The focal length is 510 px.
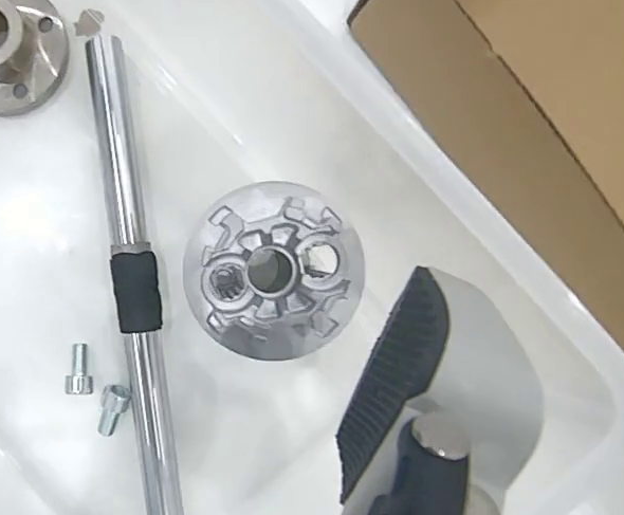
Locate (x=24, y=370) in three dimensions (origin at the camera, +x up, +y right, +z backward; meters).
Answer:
(-0.052, -0.124, -0.200)

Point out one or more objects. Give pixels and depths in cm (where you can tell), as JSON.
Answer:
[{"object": "clear plastic tray", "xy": [457, 191]}, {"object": "toothed silver hub", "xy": [271, 282], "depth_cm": 16.8}, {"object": "black band", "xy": [135, 288]}]

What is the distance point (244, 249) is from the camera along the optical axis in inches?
6.56

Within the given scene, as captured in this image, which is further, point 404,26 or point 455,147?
point 455,147

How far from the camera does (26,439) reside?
0.20 m

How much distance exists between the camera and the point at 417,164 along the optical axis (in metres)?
0.23

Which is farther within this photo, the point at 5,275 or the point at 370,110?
the point at 370,110

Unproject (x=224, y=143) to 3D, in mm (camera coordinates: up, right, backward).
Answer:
(47, -38, -218)

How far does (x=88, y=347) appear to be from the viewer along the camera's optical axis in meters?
0.21

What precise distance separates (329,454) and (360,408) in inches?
5.60

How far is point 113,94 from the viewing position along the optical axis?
20.2 cm

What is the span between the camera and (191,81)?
21.4 cm

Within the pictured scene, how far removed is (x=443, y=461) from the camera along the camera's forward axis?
8.1 cm

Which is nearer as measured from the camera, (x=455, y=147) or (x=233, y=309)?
(x=233, y=309)

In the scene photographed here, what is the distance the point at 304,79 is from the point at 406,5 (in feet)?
0.18

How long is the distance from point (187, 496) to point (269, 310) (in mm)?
107

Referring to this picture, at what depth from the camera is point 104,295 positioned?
0.682ft

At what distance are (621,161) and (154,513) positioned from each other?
0.25 meters
